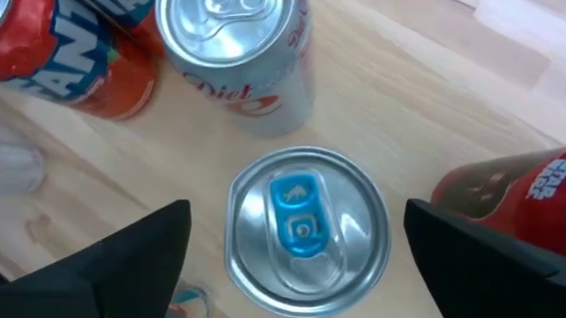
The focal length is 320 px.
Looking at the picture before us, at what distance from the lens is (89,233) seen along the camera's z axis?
1.330 feet

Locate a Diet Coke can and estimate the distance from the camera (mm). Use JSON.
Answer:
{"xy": [238, 45], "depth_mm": 118}

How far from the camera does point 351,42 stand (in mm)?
239

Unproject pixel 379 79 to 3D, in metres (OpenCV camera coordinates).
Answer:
(0.069, -0.057, 0.234)

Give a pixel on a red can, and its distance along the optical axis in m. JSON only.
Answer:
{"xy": [529, 208], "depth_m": 0.115}

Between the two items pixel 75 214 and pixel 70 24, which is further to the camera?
pixel 75 214

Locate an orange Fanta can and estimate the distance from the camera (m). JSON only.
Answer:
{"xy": [61, 44], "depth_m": 0.156}

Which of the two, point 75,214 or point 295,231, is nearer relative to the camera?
point 295,231

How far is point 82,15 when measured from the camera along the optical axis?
0.542ft

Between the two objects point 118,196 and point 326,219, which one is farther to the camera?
point 118,196

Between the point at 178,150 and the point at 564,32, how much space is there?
1.398 ft

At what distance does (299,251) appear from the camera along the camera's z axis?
103 mm

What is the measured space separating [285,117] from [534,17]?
0.356 metres

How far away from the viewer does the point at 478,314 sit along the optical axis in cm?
7.5

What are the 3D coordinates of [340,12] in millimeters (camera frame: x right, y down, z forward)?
(43, -109, 242)

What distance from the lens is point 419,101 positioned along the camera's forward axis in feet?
0.751

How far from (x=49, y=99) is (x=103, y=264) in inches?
6.56

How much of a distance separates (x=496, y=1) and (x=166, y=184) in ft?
1.340

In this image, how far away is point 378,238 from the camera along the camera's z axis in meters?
0.103

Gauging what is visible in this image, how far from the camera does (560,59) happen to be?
0.357 metres
